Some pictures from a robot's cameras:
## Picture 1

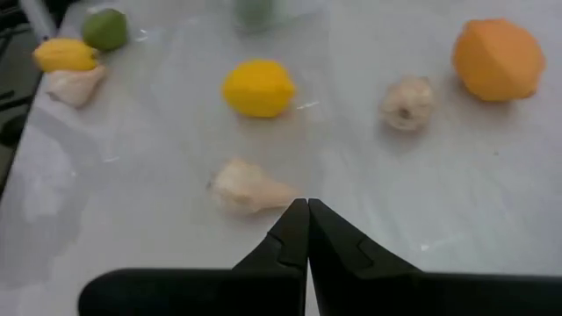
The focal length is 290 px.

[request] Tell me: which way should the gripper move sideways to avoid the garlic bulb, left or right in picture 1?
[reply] right
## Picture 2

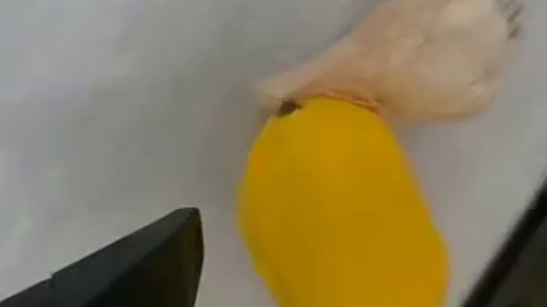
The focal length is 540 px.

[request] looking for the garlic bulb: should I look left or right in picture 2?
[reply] right
